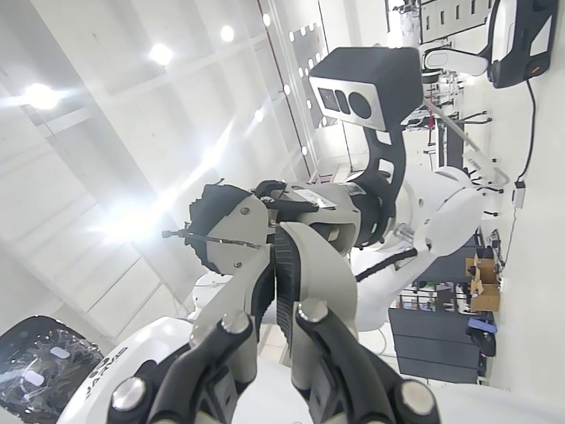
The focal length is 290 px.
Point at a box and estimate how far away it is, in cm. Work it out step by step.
Position in the image: (484, 291)
Endpoints: (480, 258), (486, 310)
Size in the image = √((486 − 480)² + (310 − 258)²) = 52 px
Actual size ≈ 74.1 cm
Distance = focal length × actual size / size in the image = 290 × 74.1 / 52 = 413.2 cm
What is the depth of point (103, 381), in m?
0.378
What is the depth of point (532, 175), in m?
2.541
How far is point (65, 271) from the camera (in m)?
4.354
